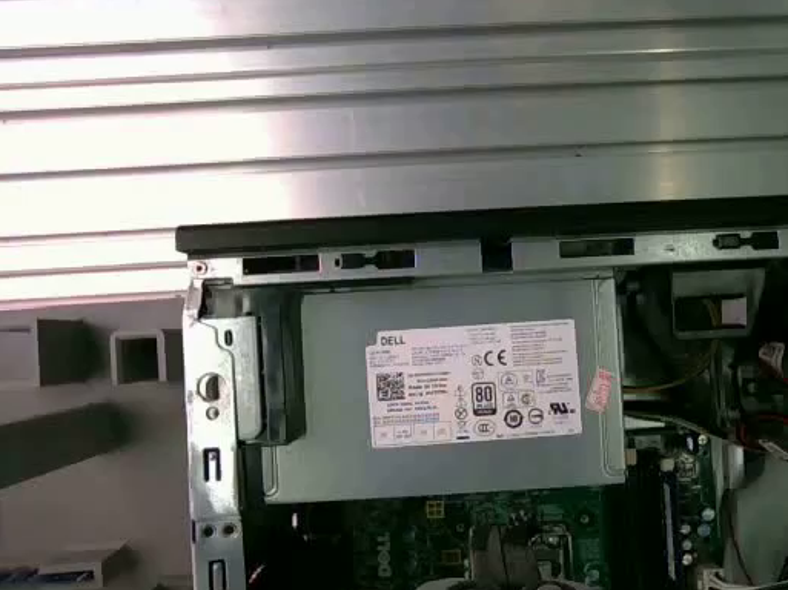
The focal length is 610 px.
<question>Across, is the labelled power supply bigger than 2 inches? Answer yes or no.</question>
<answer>Yes.</answer>
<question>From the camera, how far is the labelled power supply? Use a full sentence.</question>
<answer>The labelled power supply appears at a camera distance of 8.8 inches.</answer>
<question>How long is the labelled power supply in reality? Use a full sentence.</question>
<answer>Judging from the image, the labelled power supply is about 4.2 inches long.</answer>
